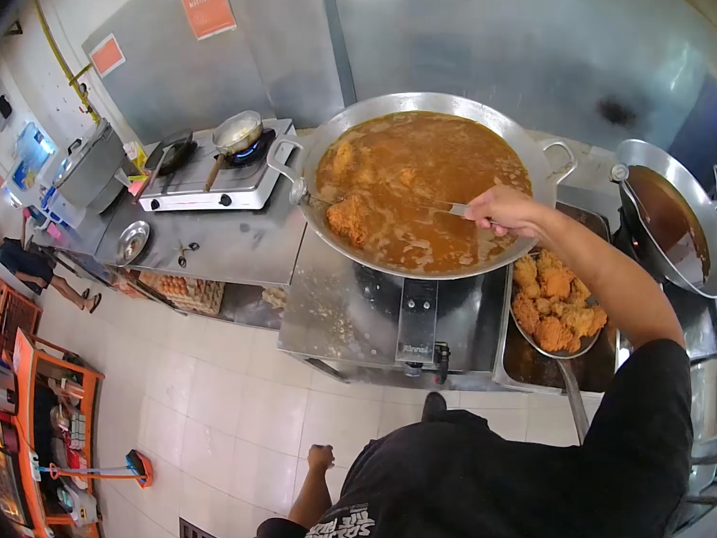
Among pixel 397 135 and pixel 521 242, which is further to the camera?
pixel 397 135

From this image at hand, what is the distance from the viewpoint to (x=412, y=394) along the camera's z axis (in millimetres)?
1364

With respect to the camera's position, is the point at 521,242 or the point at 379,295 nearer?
the point at 521,242

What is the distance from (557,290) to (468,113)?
0.51 meters

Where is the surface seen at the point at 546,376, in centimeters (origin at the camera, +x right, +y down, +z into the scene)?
(44.6, 26.1, 56.3)

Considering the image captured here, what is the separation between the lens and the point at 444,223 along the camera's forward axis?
1.714ft

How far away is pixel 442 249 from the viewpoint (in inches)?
19.68

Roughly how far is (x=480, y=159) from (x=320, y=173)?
361 mm

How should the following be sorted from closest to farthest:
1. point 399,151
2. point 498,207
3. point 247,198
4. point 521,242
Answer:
point 498,207, point 521,242, point 399,151, point 247,198

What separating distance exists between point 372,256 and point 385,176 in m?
0.19

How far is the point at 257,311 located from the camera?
4.985 feet

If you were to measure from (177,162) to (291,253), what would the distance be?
670 mm

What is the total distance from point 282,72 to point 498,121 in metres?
0.78

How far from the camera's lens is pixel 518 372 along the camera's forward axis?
1.976 ft

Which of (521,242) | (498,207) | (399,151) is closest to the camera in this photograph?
(498,207)

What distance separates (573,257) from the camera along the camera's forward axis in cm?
29.6

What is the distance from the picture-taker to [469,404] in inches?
51.65

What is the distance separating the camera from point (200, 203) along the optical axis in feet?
3.06

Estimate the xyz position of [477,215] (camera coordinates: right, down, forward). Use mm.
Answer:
(175, -79, 403)

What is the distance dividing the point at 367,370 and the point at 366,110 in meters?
1.21

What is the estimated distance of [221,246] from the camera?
0.98 m

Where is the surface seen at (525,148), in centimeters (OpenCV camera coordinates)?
(38.0, -28.2, 55.3)
